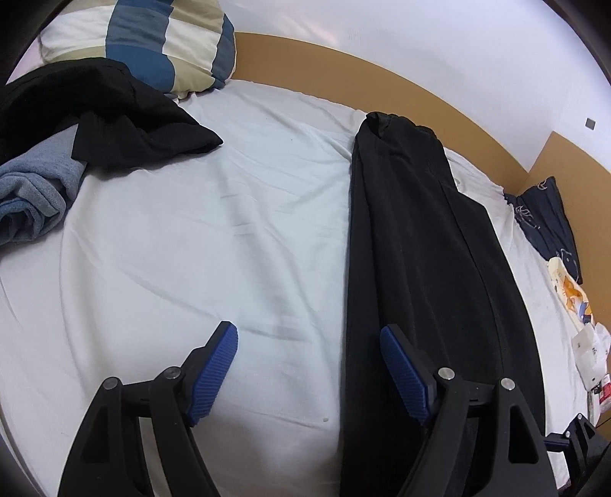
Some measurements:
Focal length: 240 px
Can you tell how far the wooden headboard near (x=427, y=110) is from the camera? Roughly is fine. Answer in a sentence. From where the picture was taken, the wooden headboard near (x=427, y=110) is about 70 cm away.
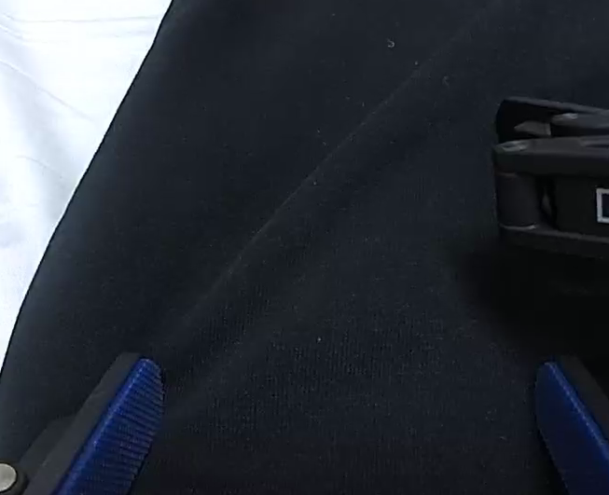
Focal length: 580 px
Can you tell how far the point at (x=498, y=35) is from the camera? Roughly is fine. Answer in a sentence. From where the picture was taken, the point at (x=498, y=35) is about 16 cm away.
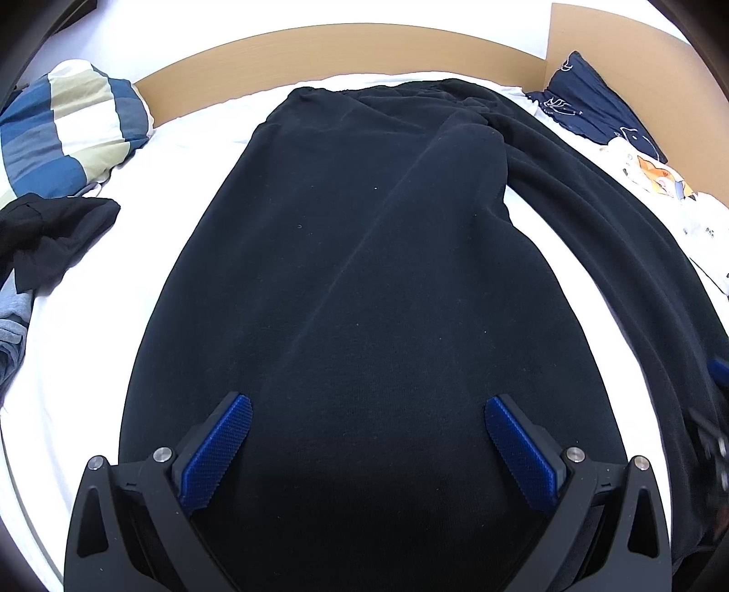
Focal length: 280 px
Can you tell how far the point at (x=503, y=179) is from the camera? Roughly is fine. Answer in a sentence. From where the picture was taken, the point at (x=503, y=179) is about 19 cm away.
